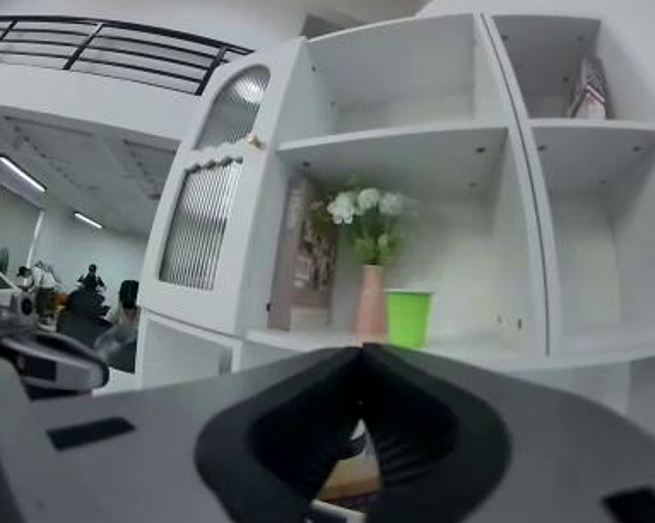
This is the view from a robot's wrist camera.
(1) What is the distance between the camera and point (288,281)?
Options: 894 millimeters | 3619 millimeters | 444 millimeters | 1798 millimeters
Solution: 444 millimeters
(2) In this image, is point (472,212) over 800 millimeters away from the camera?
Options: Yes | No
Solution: No
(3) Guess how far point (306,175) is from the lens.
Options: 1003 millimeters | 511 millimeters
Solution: 511 millimeters
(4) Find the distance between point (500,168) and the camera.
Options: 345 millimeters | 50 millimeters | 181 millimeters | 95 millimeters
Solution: 345 millimeters
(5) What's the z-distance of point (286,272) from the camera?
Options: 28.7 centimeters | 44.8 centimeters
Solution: 44.8 centimeters
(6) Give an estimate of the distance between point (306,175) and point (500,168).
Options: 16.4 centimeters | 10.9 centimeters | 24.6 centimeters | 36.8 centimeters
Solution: 36.8 centimeters
